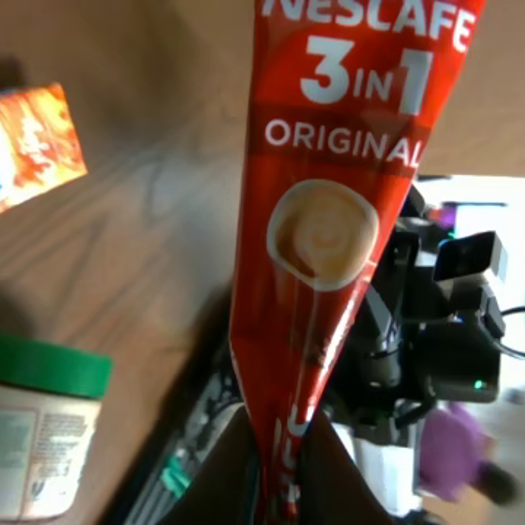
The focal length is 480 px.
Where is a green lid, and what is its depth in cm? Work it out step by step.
Location: (28, 363)
Edge pixels: (41, 389), (51, 345)
Size in pixels = √((51 − 41)² + (389 − 345)²) = 45 px
Real size ≈ 2.2 cm
Distance from the camera = focal length × real size / size in pixels = 480 × 2.2 / 45 = 23.5 cm
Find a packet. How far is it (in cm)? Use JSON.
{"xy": [359, 60], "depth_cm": 7.5}
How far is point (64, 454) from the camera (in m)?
0.235
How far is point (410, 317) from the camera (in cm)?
33.8
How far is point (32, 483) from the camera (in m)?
0.223
